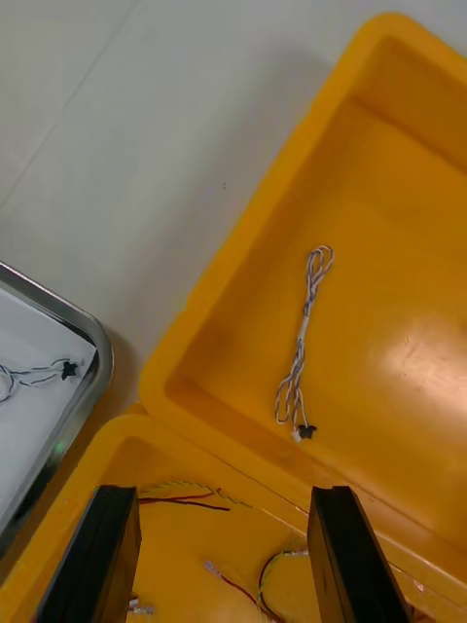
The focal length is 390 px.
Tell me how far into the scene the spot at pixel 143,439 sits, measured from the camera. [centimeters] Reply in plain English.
The estimated depth of the spot at pixel 143,439 from the camera is 24.1 cm.
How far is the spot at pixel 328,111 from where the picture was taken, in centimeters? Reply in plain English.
The spot at pixel 328,111 lies at roughly 24.3 cm from the camera.
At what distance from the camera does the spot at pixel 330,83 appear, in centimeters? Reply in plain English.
From where the picture was taken, the spot at pixel 330,83 is about 24.4 cm away.
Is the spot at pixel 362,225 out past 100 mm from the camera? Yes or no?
yes
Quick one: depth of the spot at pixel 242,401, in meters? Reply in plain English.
From where the picture was taken, the spot at pixel 242,401 is about 0.309 m away.
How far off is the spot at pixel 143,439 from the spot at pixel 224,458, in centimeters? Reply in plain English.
The spot at pixel 224,458 and the spot at pixel 143,439 sit about 5.2 cm from each other.
